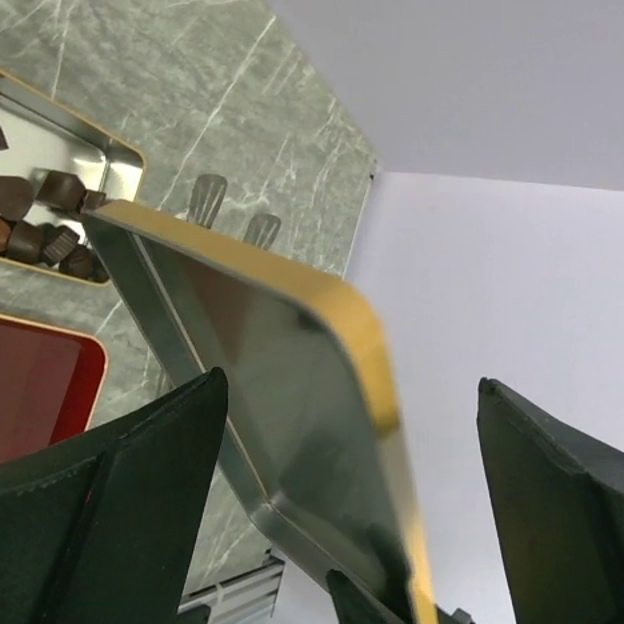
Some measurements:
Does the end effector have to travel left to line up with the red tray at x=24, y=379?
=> yes
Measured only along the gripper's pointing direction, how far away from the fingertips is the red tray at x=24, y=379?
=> 14.7 centimetres along the approach axis.
